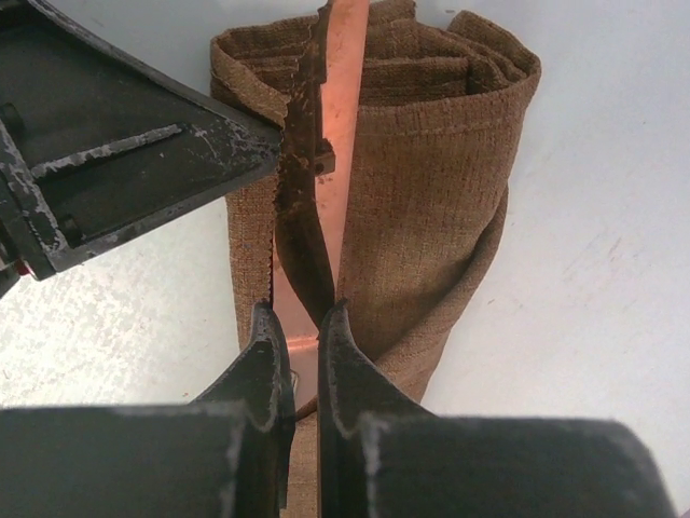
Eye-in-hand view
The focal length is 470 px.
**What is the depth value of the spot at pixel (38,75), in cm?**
11.3

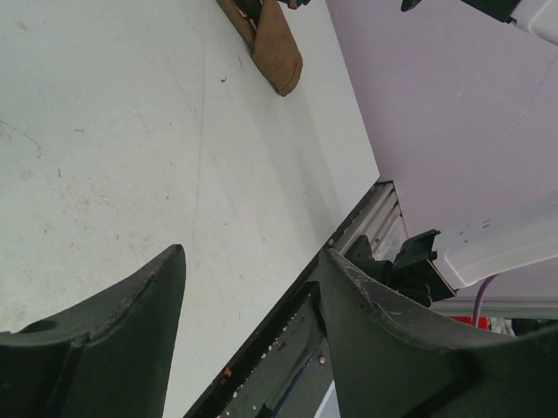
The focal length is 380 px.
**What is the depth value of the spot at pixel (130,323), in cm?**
8.0

